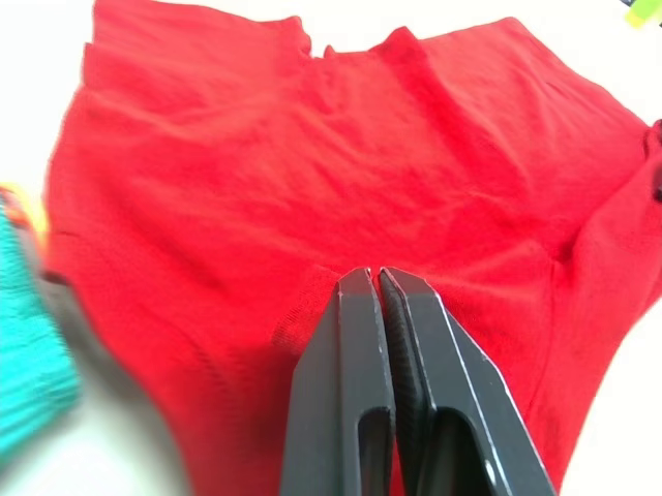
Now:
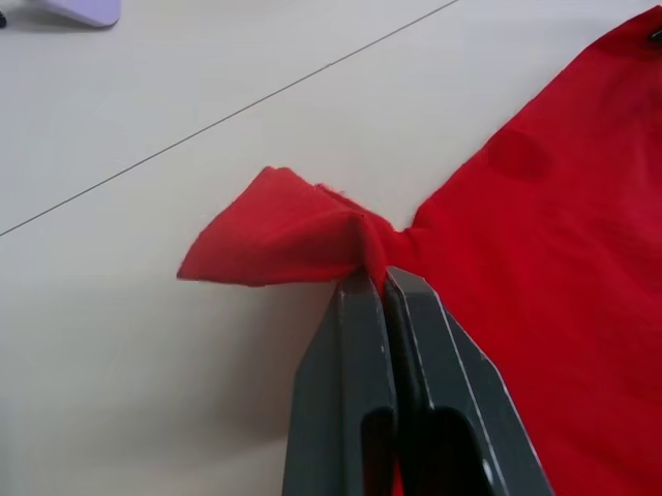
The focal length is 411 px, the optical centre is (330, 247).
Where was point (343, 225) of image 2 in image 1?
moved
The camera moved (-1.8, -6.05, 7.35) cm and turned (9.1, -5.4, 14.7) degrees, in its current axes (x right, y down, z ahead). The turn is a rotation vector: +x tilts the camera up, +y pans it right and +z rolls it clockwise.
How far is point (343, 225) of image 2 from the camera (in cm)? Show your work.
In image 1: it moved, so can't triangulate
Depth by eye ≈ 8.6 cm
